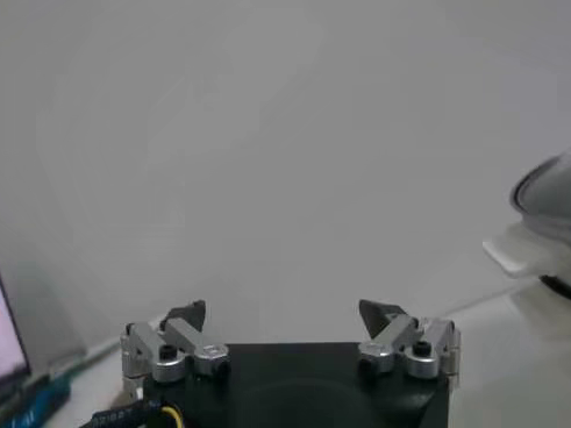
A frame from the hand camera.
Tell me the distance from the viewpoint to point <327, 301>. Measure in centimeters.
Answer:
67.1 cm
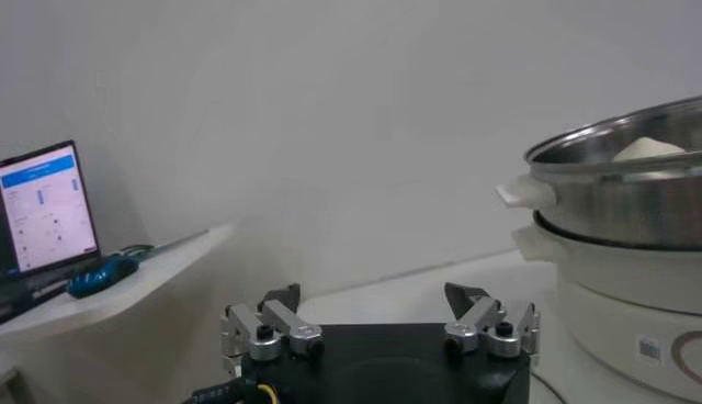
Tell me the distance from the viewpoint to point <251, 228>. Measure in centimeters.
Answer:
75.5 cm
